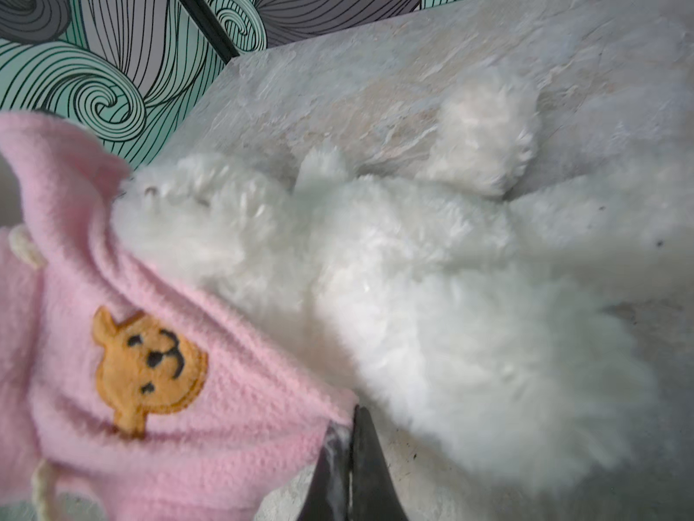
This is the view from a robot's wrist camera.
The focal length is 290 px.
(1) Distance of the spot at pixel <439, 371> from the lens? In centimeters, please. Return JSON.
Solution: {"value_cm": 7.9}
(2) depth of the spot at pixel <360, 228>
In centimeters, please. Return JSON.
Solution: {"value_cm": 10.8}
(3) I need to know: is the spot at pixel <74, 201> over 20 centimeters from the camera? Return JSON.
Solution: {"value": false}
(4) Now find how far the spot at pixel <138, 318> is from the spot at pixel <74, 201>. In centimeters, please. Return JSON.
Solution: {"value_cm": 4.2}
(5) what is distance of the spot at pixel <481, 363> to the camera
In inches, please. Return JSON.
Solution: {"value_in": 2.9}
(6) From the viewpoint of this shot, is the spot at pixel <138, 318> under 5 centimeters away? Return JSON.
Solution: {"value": false}
